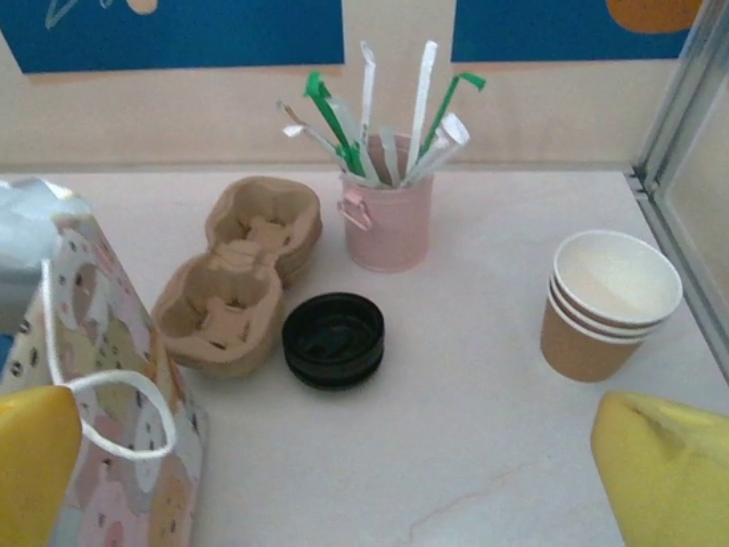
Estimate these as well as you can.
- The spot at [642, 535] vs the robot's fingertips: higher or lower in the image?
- Lower.
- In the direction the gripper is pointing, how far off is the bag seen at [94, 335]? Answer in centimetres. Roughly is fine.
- 14 centimetres.
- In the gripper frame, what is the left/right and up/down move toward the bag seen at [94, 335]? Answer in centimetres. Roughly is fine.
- Left by 12 centimetres, then down by 9 centimetres.
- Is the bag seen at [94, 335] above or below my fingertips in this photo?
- Above.
